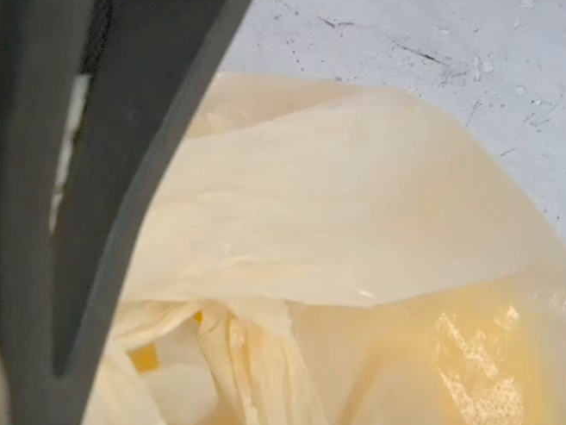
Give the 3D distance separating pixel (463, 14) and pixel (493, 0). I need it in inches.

0.6 inches

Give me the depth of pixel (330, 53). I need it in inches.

13.3 inches

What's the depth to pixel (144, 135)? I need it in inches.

2.8 inches

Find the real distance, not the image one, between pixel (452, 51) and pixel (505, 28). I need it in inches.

1.0 inches

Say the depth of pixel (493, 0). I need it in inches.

13.2 inches

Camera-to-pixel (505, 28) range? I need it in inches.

13.1 inches

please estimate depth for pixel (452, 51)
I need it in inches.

13.1 inches

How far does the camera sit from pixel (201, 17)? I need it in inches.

2.9 inches

